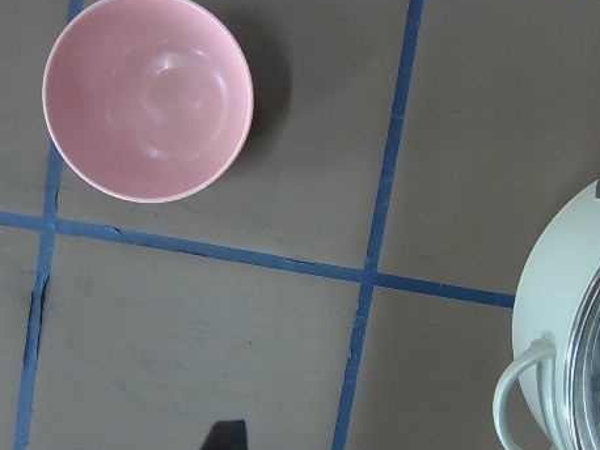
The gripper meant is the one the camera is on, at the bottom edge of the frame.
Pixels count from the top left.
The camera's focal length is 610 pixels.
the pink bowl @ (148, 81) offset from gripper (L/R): Left: 18 centimeters.
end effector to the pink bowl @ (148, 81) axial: 28 centimeters.
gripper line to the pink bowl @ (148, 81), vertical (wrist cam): Up: 12 centimeters.
